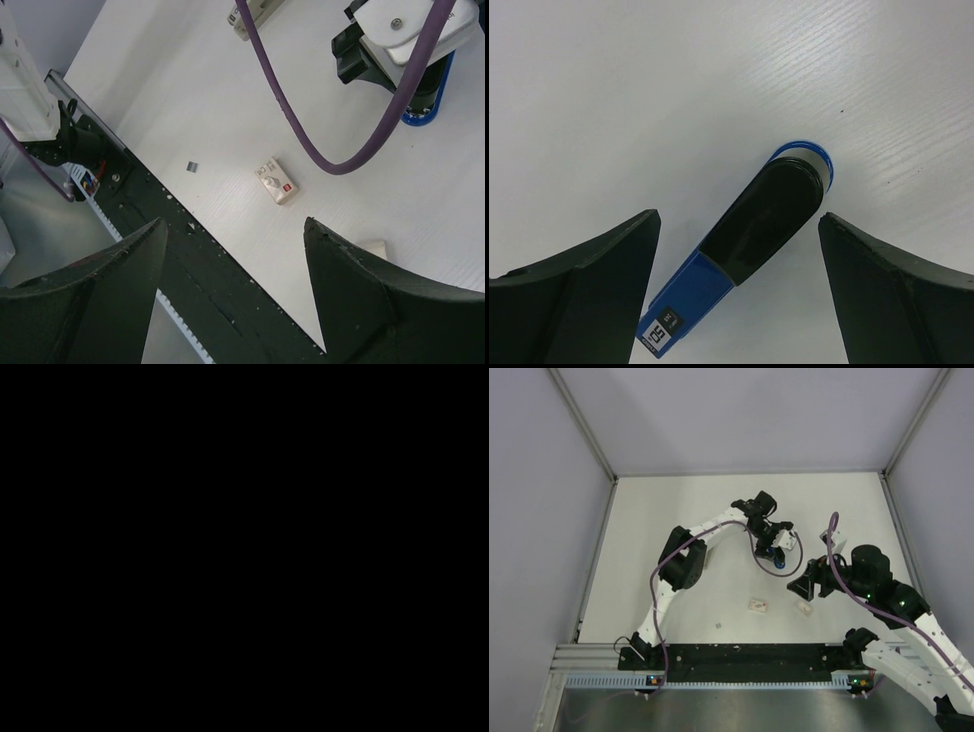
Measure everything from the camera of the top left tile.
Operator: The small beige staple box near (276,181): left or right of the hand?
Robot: That's right.
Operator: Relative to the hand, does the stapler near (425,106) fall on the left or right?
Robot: It's right for the stapler near (425,106).
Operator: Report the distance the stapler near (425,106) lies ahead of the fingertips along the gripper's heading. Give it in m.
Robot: The stapler near (425,106): 0.162 meters.
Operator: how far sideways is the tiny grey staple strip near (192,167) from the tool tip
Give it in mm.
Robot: 71 millimeters to the left or so.
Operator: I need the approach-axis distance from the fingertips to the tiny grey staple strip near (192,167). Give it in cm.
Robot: 23.2 centimeters forward.
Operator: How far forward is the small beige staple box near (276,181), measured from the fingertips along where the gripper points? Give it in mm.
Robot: 159 millimeters or so.
